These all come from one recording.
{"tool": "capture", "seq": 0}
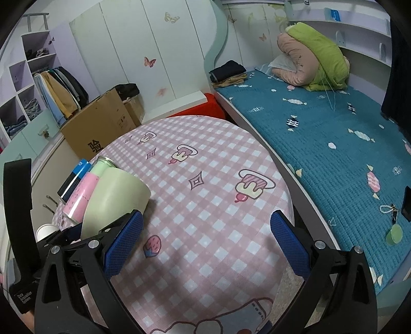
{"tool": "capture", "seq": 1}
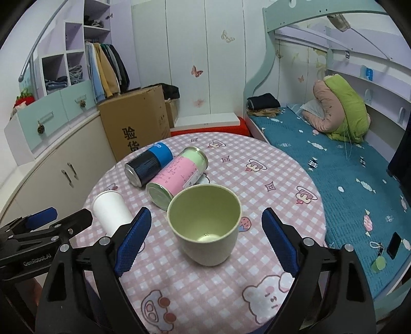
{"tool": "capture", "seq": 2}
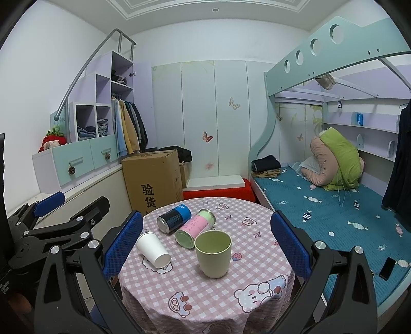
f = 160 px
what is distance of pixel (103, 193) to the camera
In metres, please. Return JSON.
{"answer_m": 0.977}
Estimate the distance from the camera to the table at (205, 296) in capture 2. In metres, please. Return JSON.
{"answer_m": 0.258}
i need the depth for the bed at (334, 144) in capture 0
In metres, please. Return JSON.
{"answer_m": 0.522}
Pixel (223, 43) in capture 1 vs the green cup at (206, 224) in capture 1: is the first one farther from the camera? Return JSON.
{"answer": true}
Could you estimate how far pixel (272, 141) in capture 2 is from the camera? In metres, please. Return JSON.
{"answer_m": 1.827}
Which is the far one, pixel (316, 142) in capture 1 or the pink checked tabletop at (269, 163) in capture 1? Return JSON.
{"answer": "pixel (316, 142) in capture 1"}
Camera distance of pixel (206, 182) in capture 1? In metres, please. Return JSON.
{"answer_m": 0.348}
